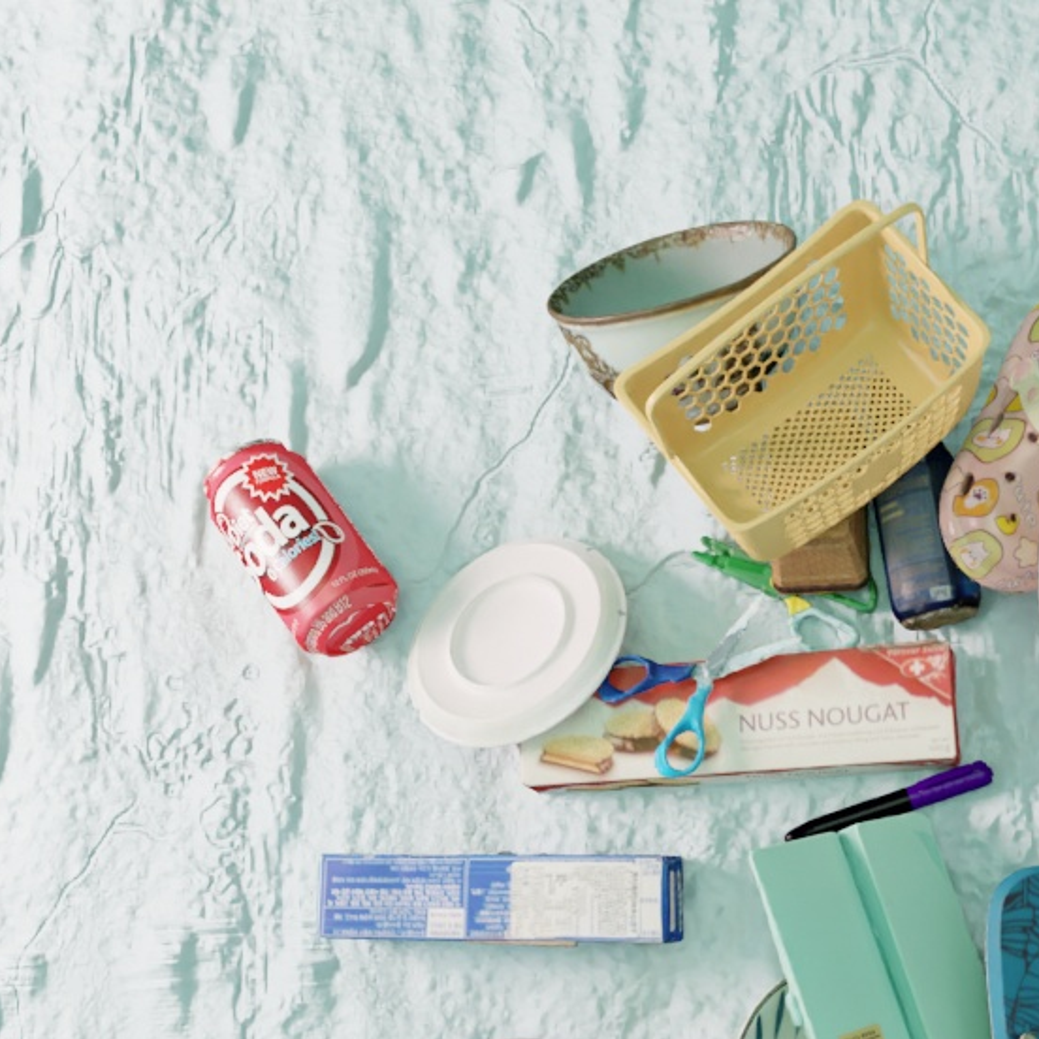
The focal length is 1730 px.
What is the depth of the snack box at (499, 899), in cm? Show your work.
Edges: (320, 899), (682, 899)
Real span across the line of sight ≈ 22.6 cm
Span in pixels = 682 - 320 = 362 px
Distance = focal length × real span / span in pixels = 1730 × 22.6 / 362 = 108.0 cm
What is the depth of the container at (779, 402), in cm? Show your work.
Edges: (688, 486), (946, 284)
Real span across the line of sight ≈ 18.3 cm
Span in pixels = √((946 - 688)² + (486 - 284)²) = 328 px
Distance = focal length × real span / span in pixels = 1730 × 18.3 / 328 = 96.5 cm
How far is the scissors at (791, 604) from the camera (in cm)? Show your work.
Edges: (690, 556), (880, 591)
Real span across the line of sight ≈ 12.2 cm
Span in pixels = √((880 - 690)² + (591 - 556)²) = 193 px
Distance = focal length × real span / span in pixels = 1730 × 12.2 / 193 = 109.4 cm
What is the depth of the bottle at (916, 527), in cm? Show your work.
Edges: (927, 453), (963, 622)
Real span across the line of sight ≈ 10.7 cm
Span in pixels = √((963 - 927)² + (622 - 453)²) = 173 px
Distance = focal length × real span / span in pixels = 1730 × 10.7 / 173 = 107.0 cm
